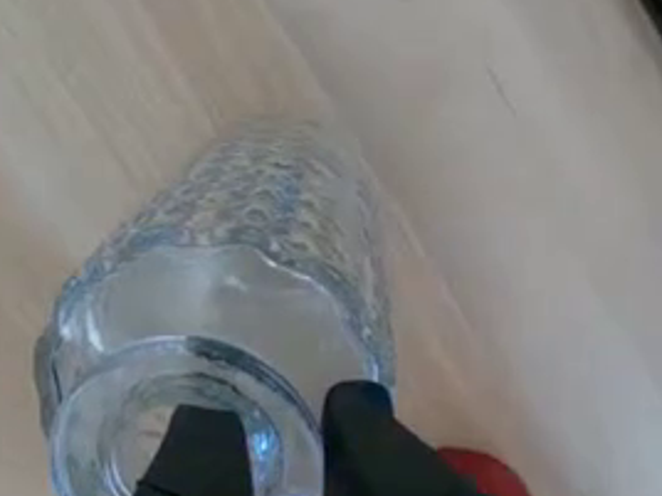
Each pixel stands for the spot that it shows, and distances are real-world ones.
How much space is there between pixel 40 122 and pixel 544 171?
159 millimetres

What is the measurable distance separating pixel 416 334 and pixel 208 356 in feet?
0.559

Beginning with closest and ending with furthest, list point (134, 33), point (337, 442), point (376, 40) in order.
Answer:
point (337, 442), point (134, 33), point (376, 40)

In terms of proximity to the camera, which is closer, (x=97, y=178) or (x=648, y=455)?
(x=97, y=178)

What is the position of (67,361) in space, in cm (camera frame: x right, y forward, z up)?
(-3.8, 11.0, -1.6)

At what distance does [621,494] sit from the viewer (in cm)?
29.0

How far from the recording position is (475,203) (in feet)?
0.891

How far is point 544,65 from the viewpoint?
0.265 m

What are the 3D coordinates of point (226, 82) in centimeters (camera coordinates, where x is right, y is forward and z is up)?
(-3.0, 22.7, 4.7)

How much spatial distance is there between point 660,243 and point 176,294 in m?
0.207

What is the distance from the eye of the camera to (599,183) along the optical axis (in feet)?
0.894

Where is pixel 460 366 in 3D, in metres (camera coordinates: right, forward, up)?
(0.042, 0.273, -0.040)

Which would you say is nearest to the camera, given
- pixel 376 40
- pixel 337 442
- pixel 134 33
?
pixel 337 442

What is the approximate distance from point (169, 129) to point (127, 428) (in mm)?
136

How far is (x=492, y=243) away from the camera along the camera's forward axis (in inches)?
10.77

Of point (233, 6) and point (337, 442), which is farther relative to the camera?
point (233, 6)

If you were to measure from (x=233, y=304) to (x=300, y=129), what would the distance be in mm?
133

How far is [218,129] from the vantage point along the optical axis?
229 mm

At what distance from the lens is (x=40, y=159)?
0.231m

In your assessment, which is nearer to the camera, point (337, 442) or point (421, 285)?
point (337, 442)

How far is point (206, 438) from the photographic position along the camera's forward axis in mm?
87

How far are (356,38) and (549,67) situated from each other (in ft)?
0.197

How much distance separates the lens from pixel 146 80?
22.5 cm
